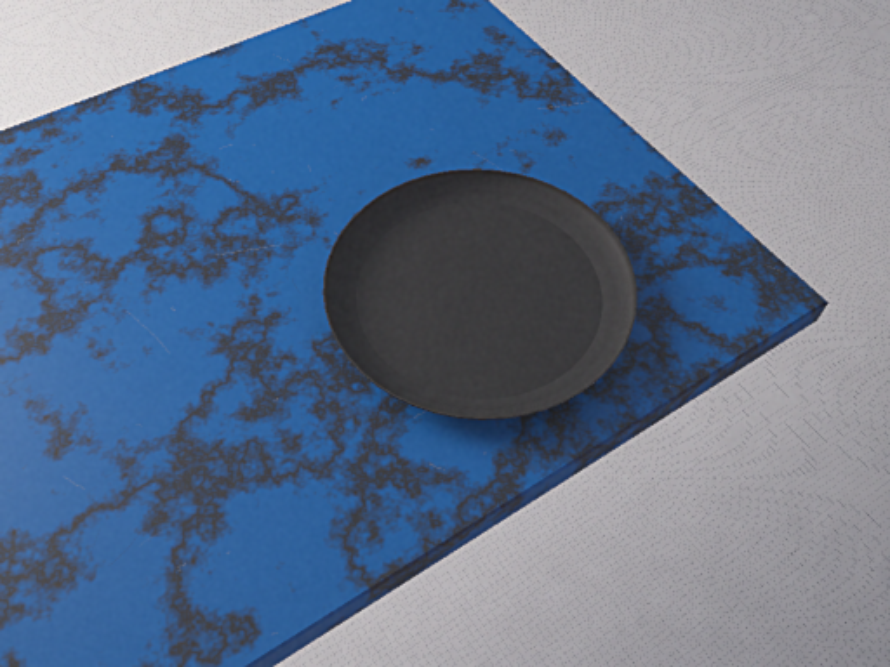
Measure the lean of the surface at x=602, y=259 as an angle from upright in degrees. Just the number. 70
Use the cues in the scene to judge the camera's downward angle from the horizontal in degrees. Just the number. 56
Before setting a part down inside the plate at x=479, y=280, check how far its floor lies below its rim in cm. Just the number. 1.6
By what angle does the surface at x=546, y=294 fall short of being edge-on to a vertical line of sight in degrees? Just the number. 90
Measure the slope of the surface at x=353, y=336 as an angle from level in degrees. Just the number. 21
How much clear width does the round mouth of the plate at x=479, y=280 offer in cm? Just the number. 25.0
